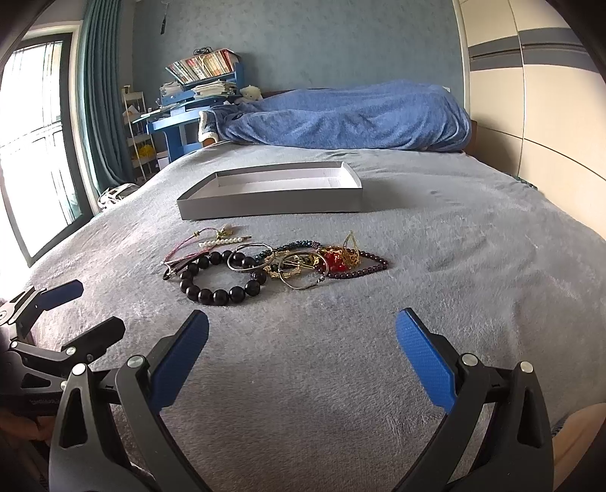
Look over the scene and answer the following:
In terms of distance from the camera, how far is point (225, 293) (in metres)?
0.19

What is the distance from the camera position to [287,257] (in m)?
0.24

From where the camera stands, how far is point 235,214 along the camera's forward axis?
1.129ft

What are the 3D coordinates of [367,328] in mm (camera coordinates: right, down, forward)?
(49, 59, 159)

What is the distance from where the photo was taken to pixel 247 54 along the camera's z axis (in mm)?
1409

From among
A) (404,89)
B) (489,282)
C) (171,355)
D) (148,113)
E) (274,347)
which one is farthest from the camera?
(148,113)

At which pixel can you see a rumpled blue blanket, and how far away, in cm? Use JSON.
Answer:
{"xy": [341, 117], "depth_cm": 97.2}

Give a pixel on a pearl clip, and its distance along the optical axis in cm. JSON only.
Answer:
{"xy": [224, 241], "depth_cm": 28.1}

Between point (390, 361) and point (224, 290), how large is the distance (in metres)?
0.14

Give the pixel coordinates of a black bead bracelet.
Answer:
[222,291]

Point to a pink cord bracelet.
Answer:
(181, 246)

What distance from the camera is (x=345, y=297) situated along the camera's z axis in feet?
0.62

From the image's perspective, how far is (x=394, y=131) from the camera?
90.3 centimetres

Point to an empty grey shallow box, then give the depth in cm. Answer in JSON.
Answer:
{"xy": [271, 202], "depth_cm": 33.1}

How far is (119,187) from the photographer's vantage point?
56.40 inches

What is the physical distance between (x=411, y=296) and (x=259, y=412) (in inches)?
5.85

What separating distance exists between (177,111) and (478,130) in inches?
90.79

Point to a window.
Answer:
(30, 144)

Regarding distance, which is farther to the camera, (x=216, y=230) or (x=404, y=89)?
(x=404, y=89)

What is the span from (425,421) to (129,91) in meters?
2.78

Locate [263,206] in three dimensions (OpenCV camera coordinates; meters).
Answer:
(-0.054, -0.061, 0.336)

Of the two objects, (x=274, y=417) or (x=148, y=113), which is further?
(x=148, y=113)

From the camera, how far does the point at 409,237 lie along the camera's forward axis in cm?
26.7
